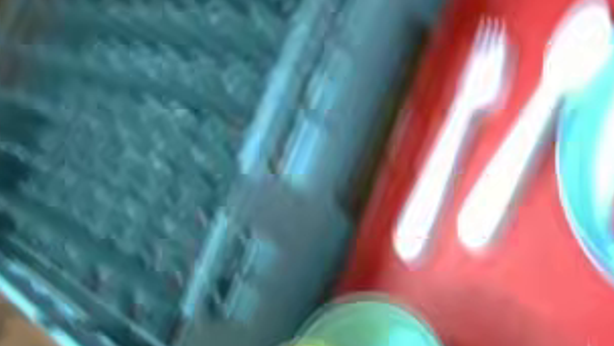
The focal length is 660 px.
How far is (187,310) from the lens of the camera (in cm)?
39.1

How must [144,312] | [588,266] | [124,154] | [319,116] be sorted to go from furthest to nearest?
[124,154], [144,312], [319,116], [588,266]

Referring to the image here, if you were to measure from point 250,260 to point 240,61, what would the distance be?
0.206 m

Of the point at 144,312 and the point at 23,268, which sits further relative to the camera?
the point at 23,268

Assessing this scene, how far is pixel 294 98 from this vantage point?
0.422 metres

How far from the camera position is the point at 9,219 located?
672 millimetres

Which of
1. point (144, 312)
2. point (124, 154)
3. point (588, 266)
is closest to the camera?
point (588, 266)

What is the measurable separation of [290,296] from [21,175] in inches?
15.80

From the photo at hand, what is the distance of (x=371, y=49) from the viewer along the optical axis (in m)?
0.450

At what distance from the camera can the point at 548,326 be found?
0.352m

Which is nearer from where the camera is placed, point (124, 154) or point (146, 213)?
point (146, 213)

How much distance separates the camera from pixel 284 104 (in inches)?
16.29

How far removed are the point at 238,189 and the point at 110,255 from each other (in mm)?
244

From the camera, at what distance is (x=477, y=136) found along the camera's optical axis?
1.379 feet

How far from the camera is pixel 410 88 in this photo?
473 millimetres

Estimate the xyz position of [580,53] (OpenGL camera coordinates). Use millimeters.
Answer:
(160, 70, -385)

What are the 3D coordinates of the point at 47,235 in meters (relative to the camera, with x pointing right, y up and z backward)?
(-0.249, -0.061, -0.634)

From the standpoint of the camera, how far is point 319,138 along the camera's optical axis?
0.436 metres

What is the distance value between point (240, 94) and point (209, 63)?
0.051 metres

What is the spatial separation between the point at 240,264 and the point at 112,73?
34.0cm

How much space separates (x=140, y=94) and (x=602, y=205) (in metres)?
0.447

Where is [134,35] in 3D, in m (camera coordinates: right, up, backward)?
(-0.167, 0.133, -0.649)

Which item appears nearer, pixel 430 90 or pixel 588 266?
pixel 588 266
